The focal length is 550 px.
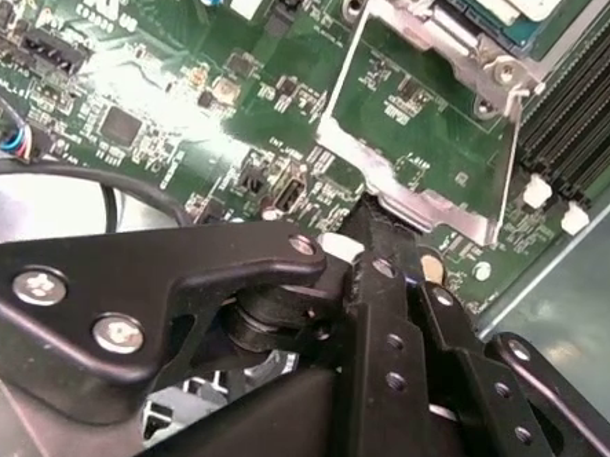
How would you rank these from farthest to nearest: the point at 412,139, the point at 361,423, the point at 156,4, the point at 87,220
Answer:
1. the point at 87,220
2. the point at 412,139
3. the point at 156,4
4. the point at 361,423

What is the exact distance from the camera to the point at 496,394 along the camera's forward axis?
0.09 meters

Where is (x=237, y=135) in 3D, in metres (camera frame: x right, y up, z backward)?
(-0.023, 0.032, -0.191)

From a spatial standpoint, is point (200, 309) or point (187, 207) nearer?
point (200, 309)

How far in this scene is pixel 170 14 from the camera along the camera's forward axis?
0.17 meters

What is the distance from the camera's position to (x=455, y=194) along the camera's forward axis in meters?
0.20

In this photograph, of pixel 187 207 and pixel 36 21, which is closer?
pixel 36 21

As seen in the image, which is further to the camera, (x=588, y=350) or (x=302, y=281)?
(x=588, y=350)

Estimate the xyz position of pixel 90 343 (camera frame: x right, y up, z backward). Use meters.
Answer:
(-0.026, -0.014, -0.067)

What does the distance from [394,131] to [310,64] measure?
3.7 cm

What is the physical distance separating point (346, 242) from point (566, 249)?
0.389 feet

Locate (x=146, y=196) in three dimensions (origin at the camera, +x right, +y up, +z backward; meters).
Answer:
(-0.053, 0.011, -0.190)

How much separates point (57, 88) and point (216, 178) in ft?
0.19

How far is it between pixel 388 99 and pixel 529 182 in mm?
57

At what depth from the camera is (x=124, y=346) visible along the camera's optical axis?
0.226 ft

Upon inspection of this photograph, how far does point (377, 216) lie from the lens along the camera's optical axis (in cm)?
15.4

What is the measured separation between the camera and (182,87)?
0.18 m

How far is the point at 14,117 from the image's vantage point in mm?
169

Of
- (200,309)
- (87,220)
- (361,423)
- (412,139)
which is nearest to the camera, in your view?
(361,423)

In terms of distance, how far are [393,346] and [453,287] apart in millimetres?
144

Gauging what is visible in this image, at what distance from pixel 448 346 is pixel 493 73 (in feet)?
0.35

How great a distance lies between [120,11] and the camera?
0.562 feet

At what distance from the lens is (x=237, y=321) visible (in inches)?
4.23
